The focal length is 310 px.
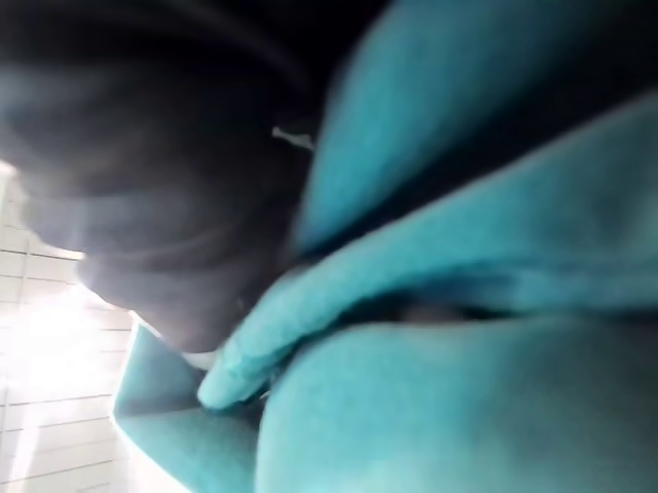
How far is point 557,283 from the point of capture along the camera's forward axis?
4.1 cm

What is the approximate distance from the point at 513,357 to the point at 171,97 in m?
0.06

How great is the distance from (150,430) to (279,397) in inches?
1.64

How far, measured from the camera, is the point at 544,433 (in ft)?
0.12

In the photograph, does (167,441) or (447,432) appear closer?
(447,432)

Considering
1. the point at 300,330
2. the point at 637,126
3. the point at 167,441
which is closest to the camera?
the point at 637,126

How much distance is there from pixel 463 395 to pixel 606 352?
0.02 m

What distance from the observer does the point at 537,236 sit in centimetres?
3.8

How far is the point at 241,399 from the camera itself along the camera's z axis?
7.3 cm

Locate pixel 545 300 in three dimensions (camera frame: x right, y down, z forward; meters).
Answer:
(0.030, 0.006, 0.042)

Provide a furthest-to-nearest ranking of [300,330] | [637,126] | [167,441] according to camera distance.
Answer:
[167,441] > [300,330] > [637,126]

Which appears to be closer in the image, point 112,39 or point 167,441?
point 112,39

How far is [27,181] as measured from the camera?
0.162 ft

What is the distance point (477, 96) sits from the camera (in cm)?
3.8

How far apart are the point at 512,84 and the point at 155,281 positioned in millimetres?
67

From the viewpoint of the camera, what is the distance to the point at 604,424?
0.110ft

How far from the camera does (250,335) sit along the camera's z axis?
5.8cm

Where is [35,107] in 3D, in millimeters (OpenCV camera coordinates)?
(-39, -21, 41)

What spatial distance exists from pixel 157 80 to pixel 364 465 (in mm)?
63

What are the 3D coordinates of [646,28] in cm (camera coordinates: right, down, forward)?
(3.6, -2.6, 3.3)

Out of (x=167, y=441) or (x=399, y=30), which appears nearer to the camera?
(x=399, y=30)

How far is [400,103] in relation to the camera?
40 millimetres

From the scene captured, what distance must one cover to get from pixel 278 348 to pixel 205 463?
41 mm
